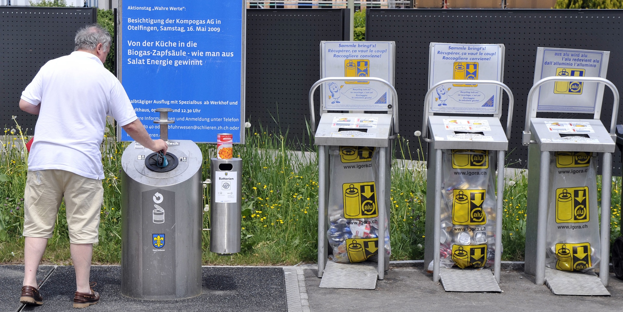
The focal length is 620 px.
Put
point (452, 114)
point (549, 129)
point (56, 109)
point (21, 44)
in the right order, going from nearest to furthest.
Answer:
point (56, 109) → point (549, 129) → point (452, 114) → point (21, 44)

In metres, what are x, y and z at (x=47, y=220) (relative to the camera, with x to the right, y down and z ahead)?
(-1.52, 0.37, 3.54)

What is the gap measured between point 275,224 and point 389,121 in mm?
1391

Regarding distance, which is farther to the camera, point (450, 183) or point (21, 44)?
point (21, 44)

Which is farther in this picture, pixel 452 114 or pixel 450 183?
pixel 452 114

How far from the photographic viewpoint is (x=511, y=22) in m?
7.05

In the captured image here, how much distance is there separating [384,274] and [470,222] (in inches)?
27.7

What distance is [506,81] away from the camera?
723cm

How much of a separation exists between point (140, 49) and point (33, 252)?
6.17ft

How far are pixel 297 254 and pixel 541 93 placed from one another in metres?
2.13

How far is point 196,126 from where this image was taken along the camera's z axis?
190 inches

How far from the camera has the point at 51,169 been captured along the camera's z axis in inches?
135

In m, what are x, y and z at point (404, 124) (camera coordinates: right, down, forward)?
(1.13, -0.38, 7.45)

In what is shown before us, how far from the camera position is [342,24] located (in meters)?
7.21

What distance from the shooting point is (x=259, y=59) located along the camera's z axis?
24.8 feet

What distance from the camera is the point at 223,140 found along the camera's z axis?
3994 millimetres

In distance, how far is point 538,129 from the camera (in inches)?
162

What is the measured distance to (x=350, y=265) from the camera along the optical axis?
443cm

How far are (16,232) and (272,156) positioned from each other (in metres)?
2.25

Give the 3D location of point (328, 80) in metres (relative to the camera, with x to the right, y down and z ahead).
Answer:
(0.12, -0.50, 4.12)

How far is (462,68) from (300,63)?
11.3ft

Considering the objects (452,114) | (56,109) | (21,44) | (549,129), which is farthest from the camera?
(21,44)

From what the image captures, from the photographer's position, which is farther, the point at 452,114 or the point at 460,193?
the point at 452,114
